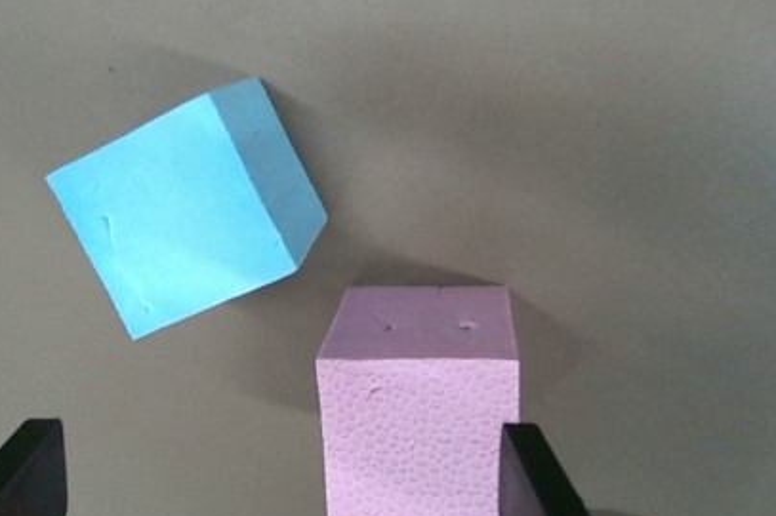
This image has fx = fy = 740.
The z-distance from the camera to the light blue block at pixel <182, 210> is 22 cm.
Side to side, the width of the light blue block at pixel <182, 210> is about 8 cm.
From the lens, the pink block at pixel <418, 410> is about 22 cm away.
